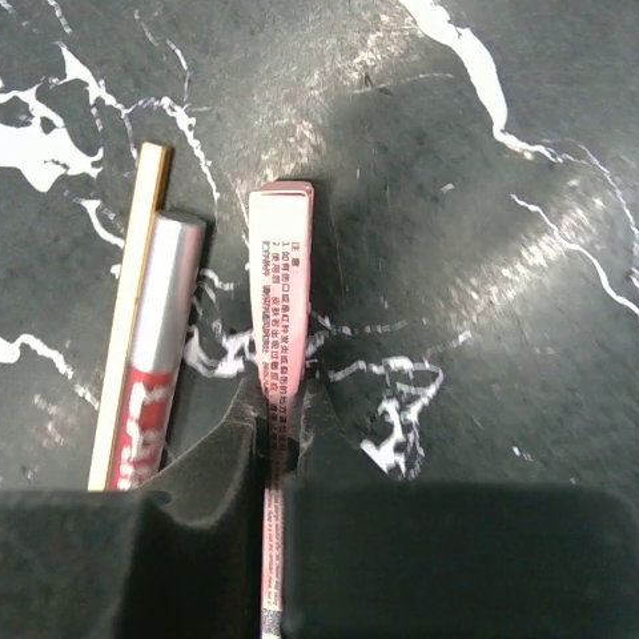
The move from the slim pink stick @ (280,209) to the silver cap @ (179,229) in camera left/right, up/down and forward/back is 3 cm to the left, 0 cm down and 2 cm forward.
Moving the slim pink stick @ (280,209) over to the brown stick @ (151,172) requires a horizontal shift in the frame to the left.
